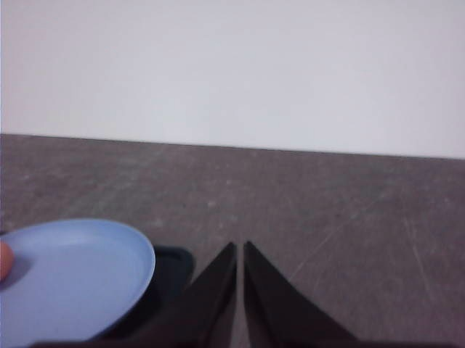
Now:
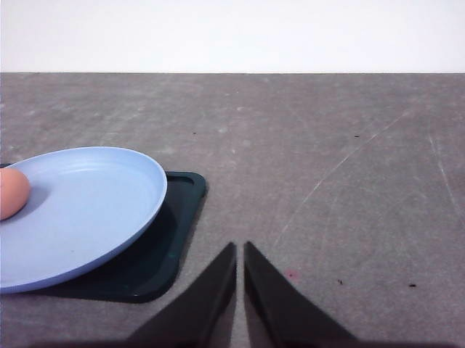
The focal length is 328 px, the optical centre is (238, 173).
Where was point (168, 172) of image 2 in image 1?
[156, 247]
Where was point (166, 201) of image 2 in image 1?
[154, 278]
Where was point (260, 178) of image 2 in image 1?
hidden
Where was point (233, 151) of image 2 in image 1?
[221, 226]
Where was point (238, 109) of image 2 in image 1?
[227, 182]
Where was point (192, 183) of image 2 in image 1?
[179, 260]
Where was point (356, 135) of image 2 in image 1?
[337, 215]
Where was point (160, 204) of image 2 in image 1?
[148, 281]
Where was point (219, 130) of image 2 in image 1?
[208, 204]
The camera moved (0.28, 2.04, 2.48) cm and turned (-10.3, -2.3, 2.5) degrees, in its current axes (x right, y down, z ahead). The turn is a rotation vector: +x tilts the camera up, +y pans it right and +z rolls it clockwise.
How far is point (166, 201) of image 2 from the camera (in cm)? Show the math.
Same point in image 1: (154, 278)
Lens distortion: small
With the camera's turn undone = (154, 278) rotated by (10.3, 2.3, -2.5) degrees = (174, 218)
Parallax in y = 218 - 201 = 17 px
Pixels from centre = 218 - 173 = 45 px
Depth = (focal length * move down - pixels from centre * move ahead) / parallax = (328 * 2.04 - 45 * 2.48) / 17 = (669.12 - 111.6) / 17 = 557.52 / 17 = 32.8 cm
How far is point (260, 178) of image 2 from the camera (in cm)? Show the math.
Same point in image 1: hidden, so can't triangulate
Depth ~ 37.3 cm
